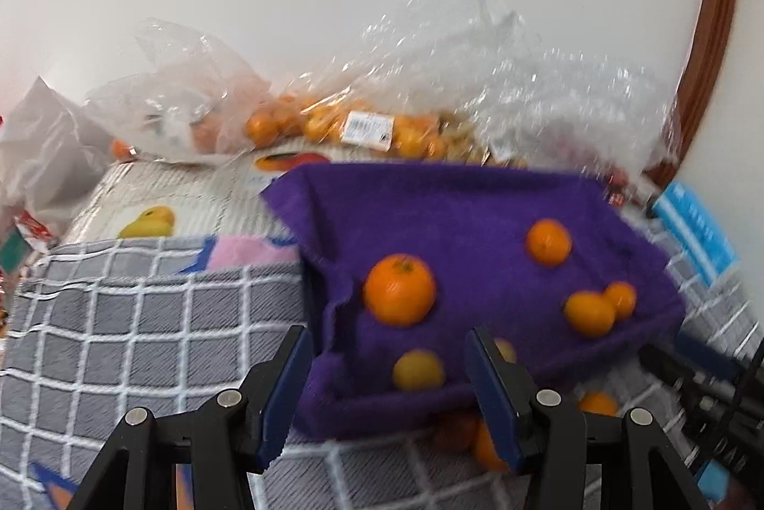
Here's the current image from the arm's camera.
front-most of the small yellow fruit at [420, 369], the purple towel at [465, 219]: The small yellow fruit.
the orange at [398, 288] width, estimated: 44 mm.
sensor-to-orange at [398, 288] distance: 190 mm.
est. distance the purple towel at [465, 219] to the small yellow fruit at [420, 369]: 168 mm.
